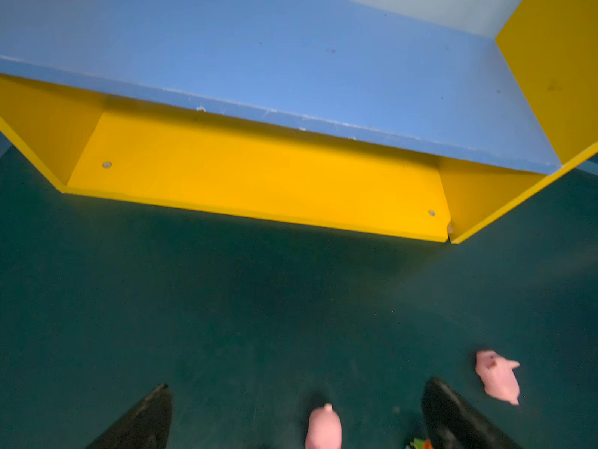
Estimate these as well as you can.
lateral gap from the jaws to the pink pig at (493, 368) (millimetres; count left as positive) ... -211
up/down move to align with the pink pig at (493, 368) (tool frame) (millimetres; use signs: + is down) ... 135
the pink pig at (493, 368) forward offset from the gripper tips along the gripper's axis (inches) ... 4.7
